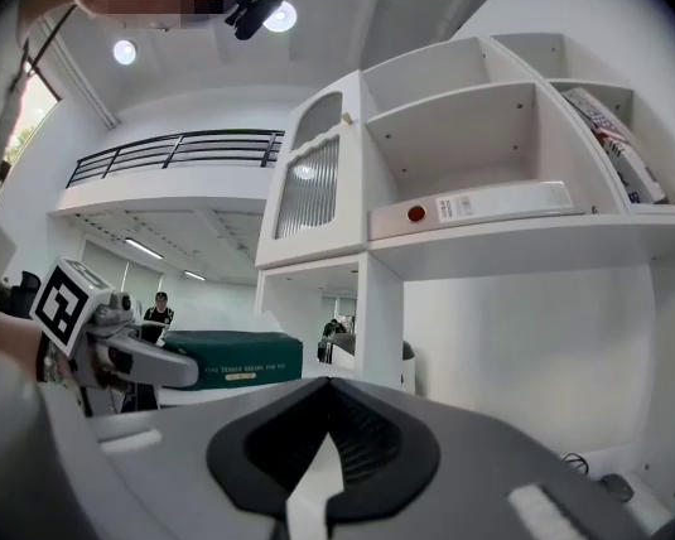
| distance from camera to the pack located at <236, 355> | 16cm |
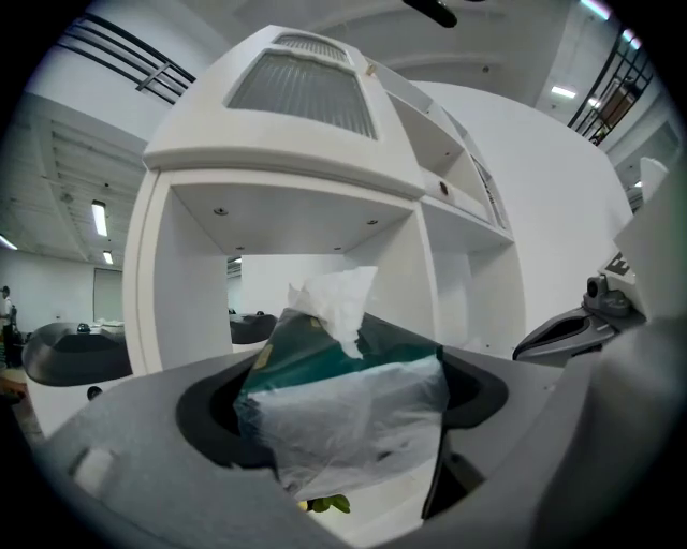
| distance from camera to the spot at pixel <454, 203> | 25cm |
